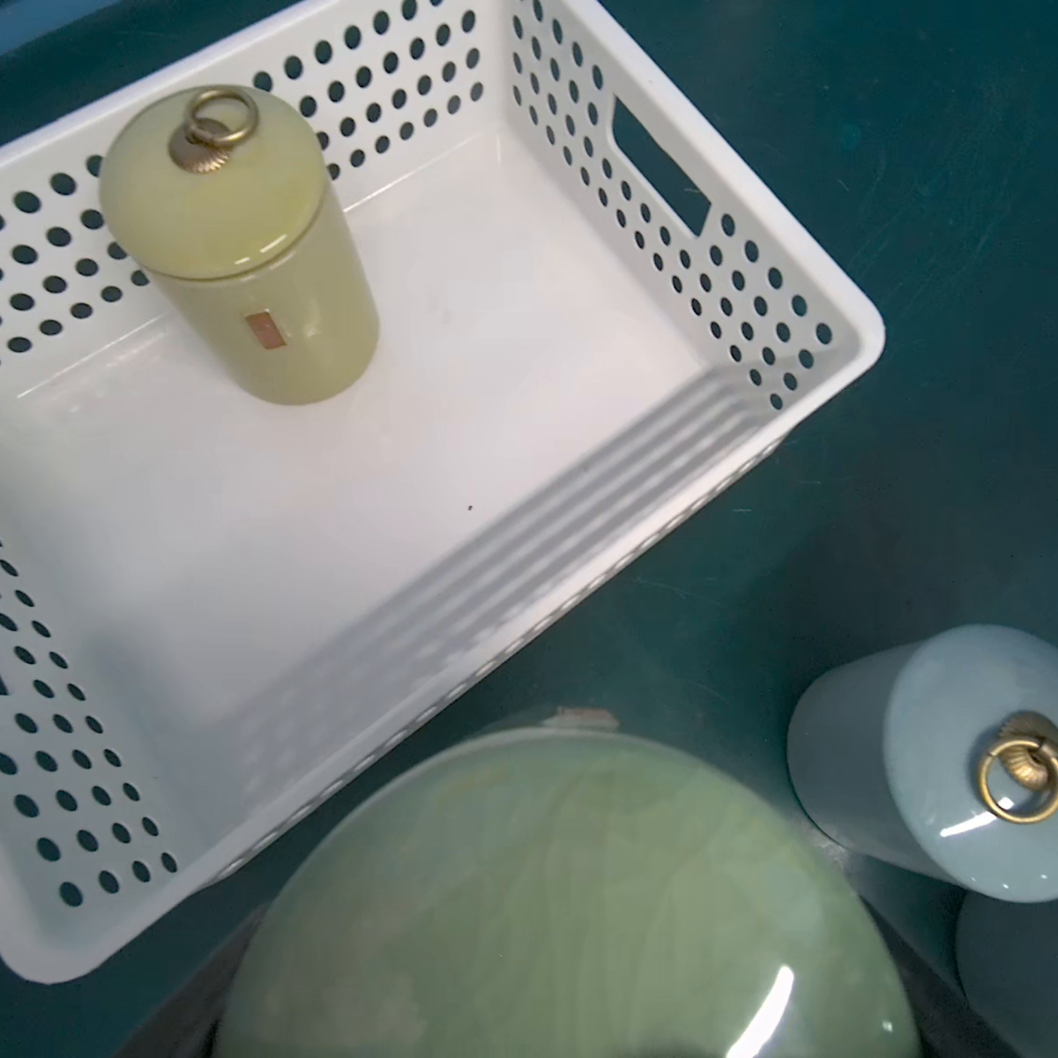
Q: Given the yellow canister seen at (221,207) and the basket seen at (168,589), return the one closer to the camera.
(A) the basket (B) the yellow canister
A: (B)
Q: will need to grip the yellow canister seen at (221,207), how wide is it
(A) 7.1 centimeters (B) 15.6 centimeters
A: (A)
